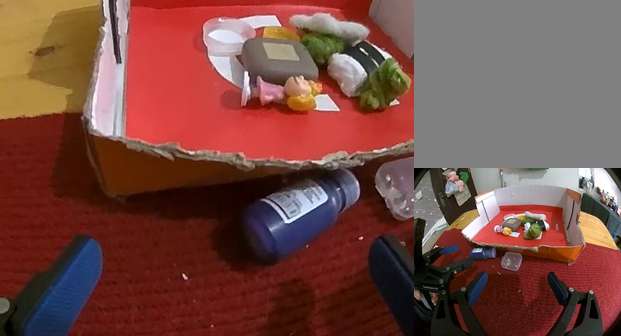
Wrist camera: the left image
Prompt: Which has more distance from the camera: the point at (270,0) or the point at (169,272)?
Response: the point at (270,0)

Prompt: As seen in the photo, which lies farther from the camera: the point at (166,30) or the point at (327,205)?
Response: the point at (166,30)

Prompt: What's farther from the viewpoint: the point at (87,290) or the point at (184,221)?
Response: the point at (184,221)

Prompt: Give an estimate of the distance between the point at (270,0) and the point at (87,290). Round it.
Response: 12 inches

Prompt: How far is it from the point at (398,8) over to the point at (327,205)? Round it.
Response: 11 inches

